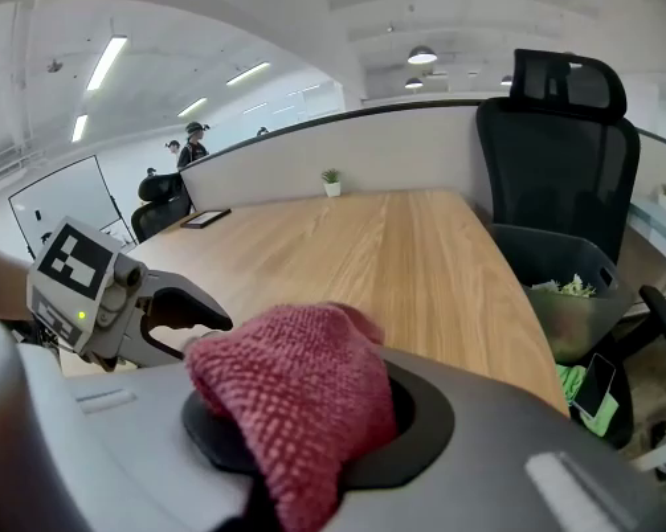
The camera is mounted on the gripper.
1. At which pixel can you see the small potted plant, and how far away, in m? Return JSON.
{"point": [330, 181], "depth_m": 0.621}
